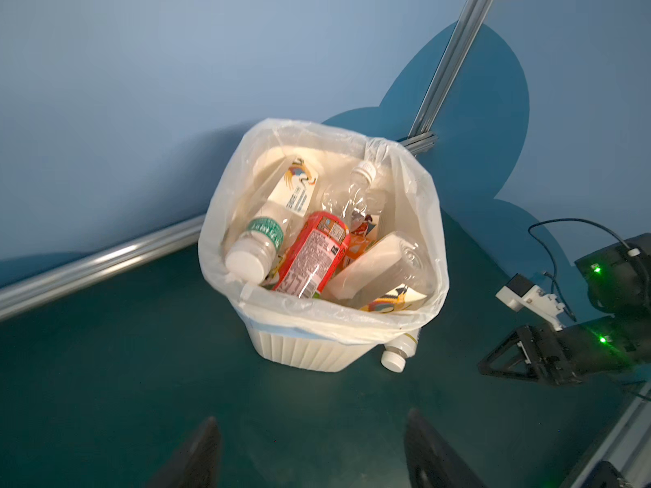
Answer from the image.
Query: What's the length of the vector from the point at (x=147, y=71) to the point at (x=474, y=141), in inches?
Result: Close to 26.0 inches.
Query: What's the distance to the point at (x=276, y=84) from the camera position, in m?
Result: That's 0.447 meters.
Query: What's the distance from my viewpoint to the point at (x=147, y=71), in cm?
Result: Somewhere near 33.6 centimeters.
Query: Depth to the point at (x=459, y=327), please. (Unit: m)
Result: About 0.582 meters from the camera.
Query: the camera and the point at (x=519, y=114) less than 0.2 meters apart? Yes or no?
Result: No.
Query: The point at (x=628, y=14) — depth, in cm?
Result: I'd say 44.4 centimeters.
